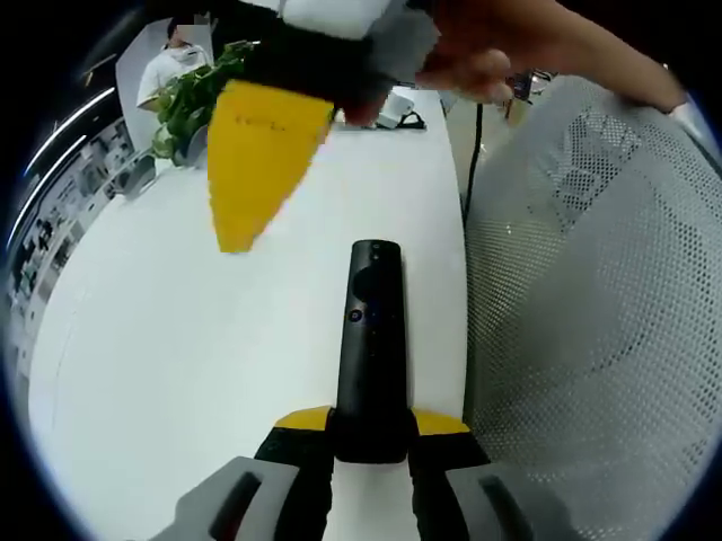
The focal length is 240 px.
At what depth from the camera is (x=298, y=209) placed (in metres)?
0.231

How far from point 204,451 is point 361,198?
10.35 inches

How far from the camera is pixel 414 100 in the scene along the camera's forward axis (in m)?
0.618

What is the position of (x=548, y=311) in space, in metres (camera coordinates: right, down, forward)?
(0.102, 0.014, 0.111)

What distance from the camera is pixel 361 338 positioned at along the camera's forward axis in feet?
0.435

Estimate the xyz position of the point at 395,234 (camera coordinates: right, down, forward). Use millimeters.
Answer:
(19, -46, 202)

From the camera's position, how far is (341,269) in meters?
0.181

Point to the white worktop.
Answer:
(169, 338)

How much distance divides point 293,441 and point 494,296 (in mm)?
156

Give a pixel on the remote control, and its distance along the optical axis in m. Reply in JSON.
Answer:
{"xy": [370, 338], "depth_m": 0.132}

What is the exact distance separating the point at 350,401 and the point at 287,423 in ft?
0.105

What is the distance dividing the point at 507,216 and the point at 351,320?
0.483 feet

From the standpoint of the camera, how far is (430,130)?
0.395 m

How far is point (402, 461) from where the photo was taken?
97 millimetres

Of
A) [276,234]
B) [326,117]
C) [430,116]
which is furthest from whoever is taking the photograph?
[430,116]

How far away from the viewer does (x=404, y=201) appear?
0.233 meters

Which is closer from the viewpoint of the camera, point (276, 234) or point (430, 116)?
point (276, 234)

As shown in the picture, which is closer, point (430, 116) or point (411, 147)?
point (411, 147)

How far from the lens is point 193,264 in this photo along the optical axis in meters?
0.190
